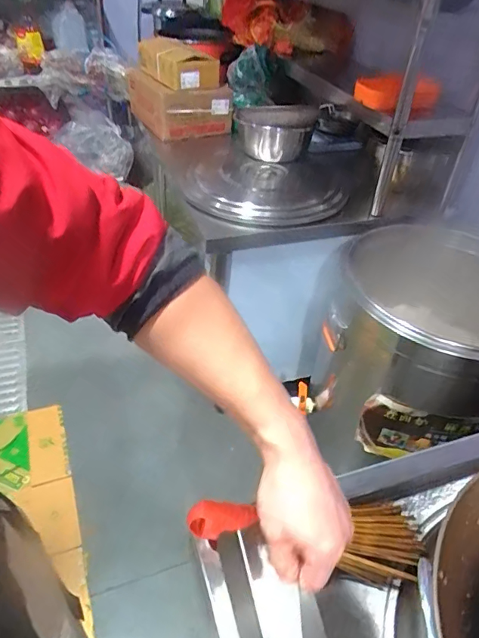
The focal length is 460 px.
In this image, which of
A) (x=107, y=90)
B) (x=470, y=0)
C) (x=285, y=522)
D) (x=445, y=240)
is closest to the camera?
(x=285, y=522)

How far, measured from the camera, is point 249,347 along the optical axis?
0.414 metres

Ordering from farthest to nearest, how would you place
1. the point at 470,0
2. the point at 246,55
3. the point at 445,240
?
the point at 246,55
the point at 445,240
the point at 470,0

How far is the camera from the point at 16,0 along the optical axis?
194.3 centimetres

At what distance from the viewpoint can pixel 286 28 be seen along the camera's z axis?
165.1 cm

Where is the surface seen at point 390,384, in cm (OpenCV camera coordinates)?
(36.4, 15.8, 110.1)

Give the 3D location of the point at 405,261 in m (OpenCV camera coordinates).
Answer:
(0.461, -0.160, 1.271)

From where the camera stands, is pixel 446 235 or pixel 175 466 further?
pixel 175 466

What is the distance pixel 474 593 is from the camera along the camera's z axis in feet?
1.775

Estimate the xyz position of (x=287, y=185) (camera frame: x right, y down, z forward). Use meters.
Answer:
(0.152, -0.424, 1.445)

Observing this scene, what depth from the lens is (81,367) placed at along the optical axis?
1.781m

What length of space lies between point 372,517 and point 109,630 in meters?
0.941

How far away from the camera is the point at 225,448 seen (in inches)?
58.71

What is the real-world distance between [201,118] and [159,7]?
926 millimetres

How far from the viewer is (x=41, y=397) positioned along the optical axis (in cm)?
171.2

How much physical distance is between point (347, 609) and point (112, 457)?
1.131 metres

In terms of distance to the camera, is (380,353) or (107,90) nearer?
(380,353)

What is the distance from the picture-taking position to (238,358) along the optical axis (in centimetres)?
39.9

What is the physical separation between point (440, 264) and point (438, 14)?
61.9 centimetres

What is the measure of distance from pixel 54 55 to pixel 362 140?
1.392m

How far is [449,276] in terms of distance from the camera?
1228 mm

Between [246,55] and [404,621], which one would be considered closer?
[404,621]

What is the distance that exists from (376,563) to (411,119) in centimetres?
112.9
